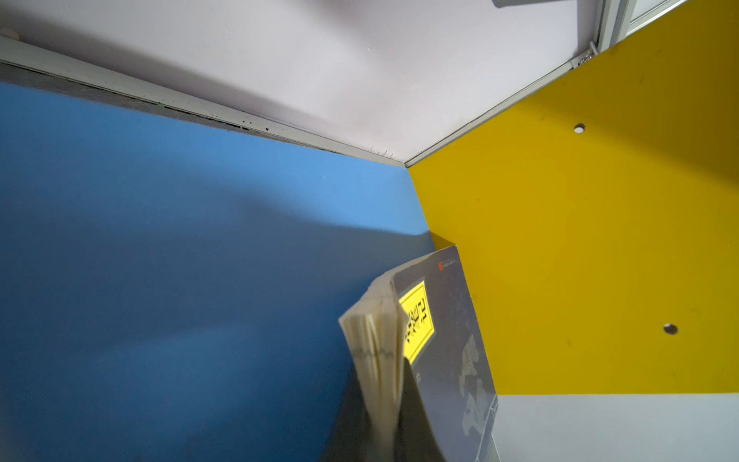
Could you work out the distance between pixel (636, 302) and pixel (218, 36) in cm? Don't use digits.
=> Thirty-eight centimetres.
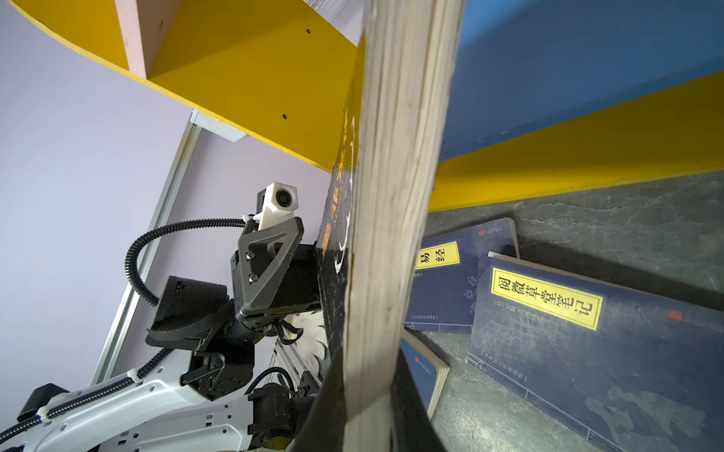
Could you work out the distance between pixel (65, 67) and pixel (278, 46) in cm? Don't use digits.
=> Fifty-two centimetres.
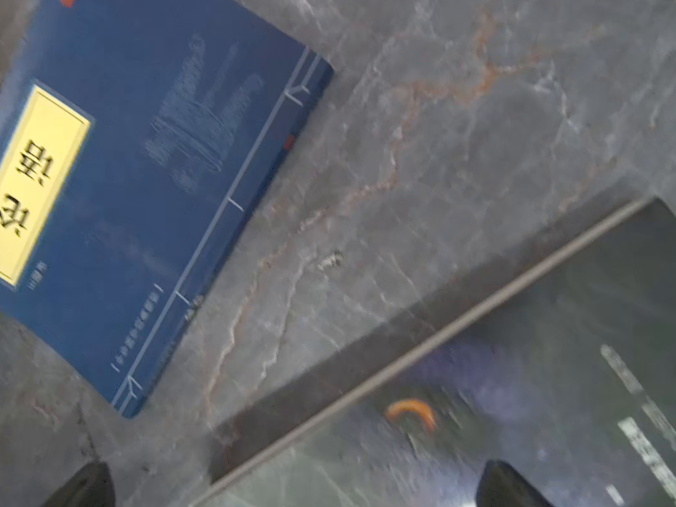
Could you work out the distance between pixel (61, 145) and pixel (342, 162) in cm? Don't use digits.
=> Fourteen centimetres.
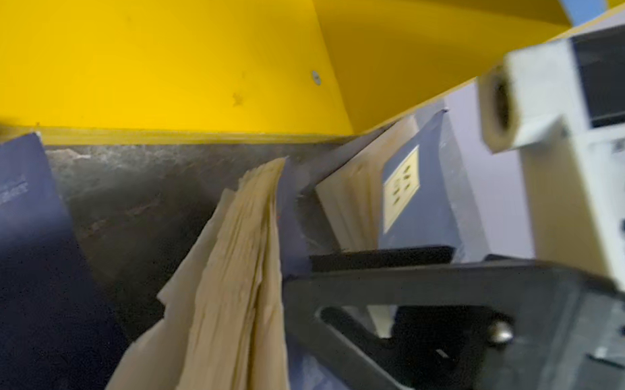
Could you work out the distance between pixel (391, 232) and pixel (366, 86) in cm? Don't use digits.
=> Nine centimetres.
